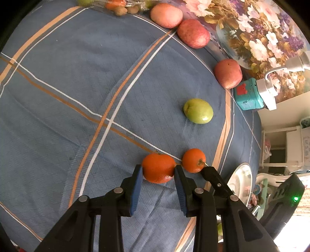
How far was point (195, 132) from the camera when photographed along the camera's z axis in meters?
0.19

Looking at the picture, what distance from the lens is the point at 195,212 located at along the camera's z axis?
0.06 meters

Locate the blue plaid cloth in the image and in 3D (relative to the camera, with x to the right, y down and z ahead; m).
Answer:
(81,81), at (-0.091, -0.066, 0.113)

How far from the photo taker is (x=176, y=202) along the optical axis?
166mm

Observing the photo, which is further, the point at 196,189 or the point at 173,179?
the point at 173,179

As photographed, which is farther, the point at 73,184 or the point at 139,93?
the point at 139,93

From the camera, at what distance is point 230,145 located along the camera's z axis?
0.24m

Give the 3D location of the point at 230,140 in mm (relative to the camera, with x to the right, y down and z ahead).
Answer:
(174, 11, 243)

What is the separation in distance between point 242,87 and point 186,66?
0.704 feet

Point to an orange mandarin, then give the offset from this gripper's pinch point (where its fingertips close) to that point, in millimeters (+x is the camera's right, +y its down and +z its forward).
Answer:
(158,168), offset (2, -2, -12)

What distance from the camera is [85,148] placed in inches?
4.49

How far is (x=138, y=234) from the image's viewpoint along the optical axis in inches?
5.15

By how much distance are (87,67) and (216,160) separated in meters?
0.27

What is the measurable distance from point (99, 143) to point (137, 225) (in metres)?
0.13

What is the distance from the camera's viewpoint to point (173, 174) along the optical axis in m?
0.12

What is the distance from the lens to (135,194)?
0.261 ft

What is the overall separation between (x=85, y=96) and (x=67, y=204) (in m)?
0.13

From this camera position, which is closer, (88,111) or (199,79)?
(88,111)

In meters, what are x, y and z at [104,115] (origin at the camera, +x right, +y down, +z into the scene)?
(-0.061, -0.024, 0.127)
